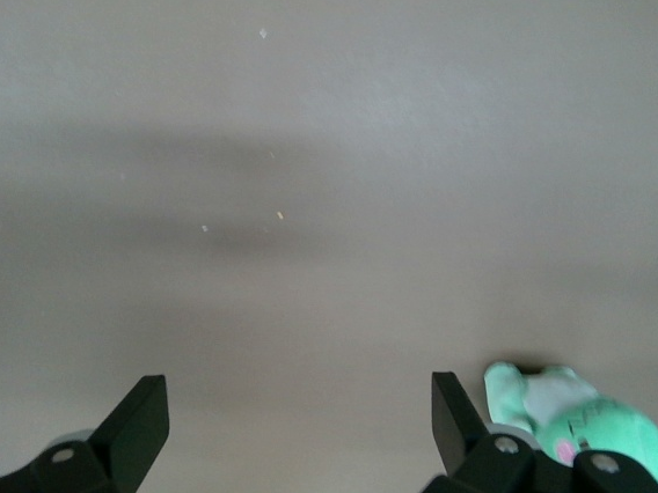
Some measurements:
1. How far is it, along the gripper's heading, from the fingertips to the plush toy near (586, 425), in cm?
18.4 cm
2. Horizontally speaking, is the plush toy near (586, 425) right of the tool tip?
yes
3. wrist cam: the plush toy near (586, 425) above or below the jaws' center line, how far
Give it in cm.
13.3 cm down
